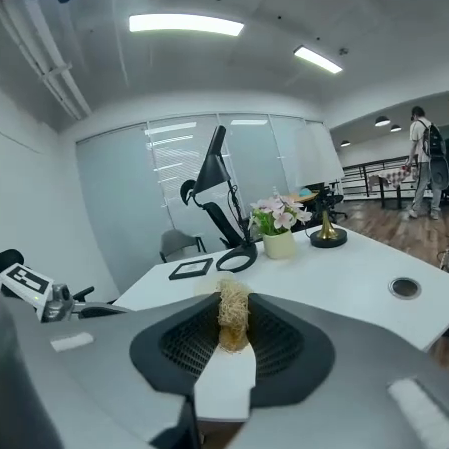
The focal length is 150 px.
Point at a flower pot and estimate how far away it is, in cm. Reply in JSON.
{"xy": [279, 247], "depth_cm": 47.1}
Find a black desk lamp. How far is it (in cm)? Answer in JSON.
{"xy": [213, 174], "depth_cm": 45.7}
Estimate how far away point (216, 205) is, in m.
0.974
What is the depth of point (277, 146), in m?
2.712
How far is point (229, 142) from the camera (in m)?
2.318
